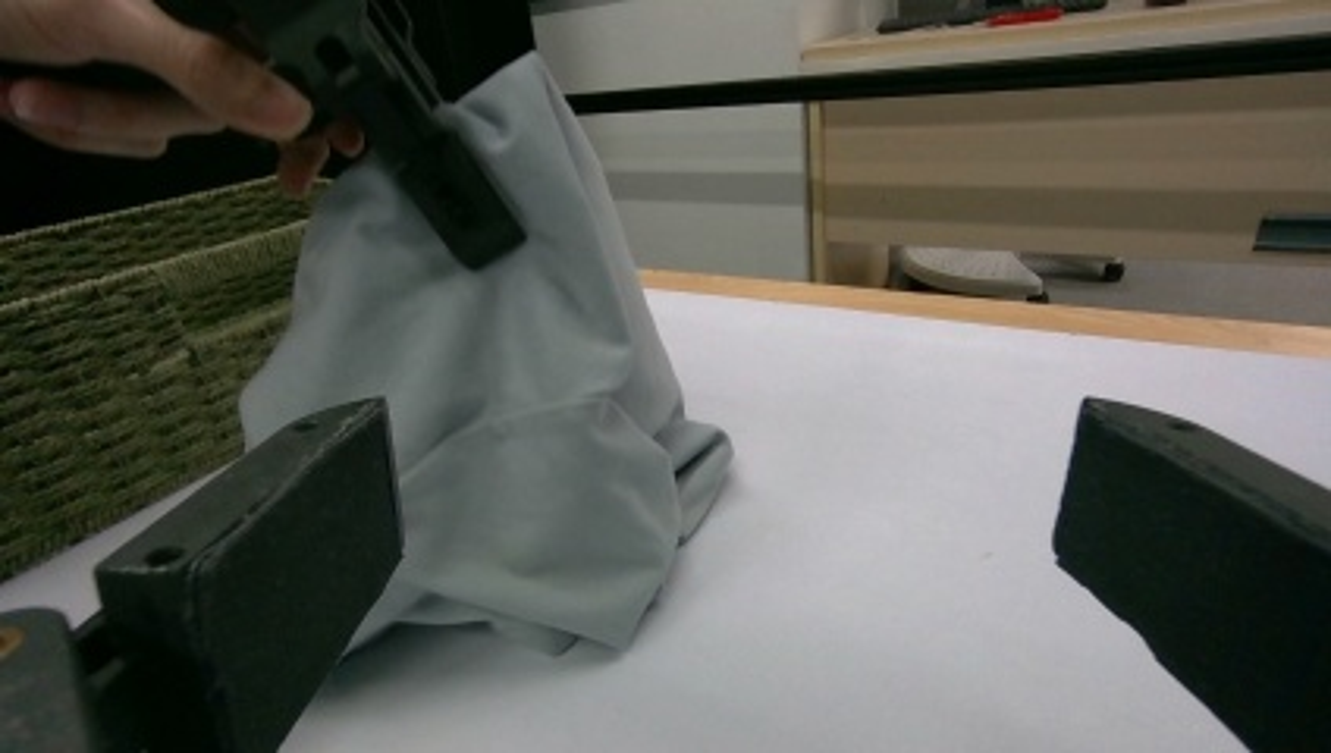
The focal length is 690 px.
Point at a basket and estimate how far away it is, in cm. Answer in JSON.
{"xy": [145, 290], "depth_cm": 35.9}
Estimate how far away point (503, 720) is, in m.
0.225
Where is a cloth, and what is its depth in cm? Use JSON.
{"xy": [560, 472], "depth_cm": 23.6}
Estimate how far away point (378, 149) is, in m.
0.206
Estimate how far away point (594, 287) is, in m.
0.242
